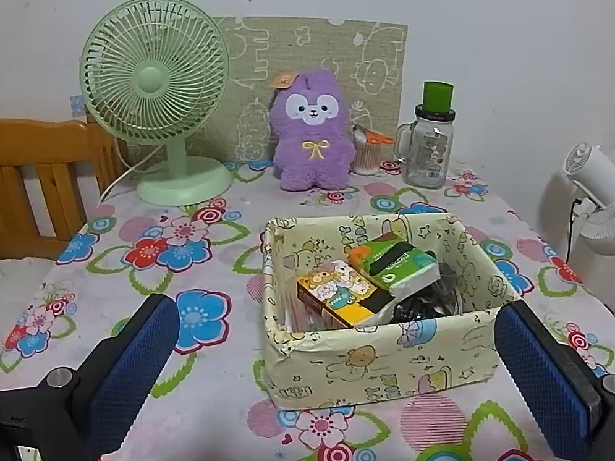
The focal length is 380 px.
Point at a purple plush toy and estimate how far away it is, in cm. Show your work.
Pixel: (308, 115)
Endpoints: (276, 134), (348, 126)
Apparent size = sqrt((348 - 276)^2 + (134 - 126)^2) = 72 px
True size: about 12.4 cm
Depth = focal length * true size / apparent size = 380 * 12.4 / 72 = 65.4 cm
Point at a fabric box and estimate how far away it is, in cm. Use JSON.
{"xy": [394, 361], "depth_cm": 24.9}
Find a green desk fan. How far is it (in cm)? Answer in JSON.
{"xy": [153, 62], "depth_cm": 43.0}
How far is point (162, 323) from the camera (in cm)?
9.8
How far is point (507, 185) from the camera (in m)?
0.87
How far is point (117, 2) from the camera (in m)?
0.57
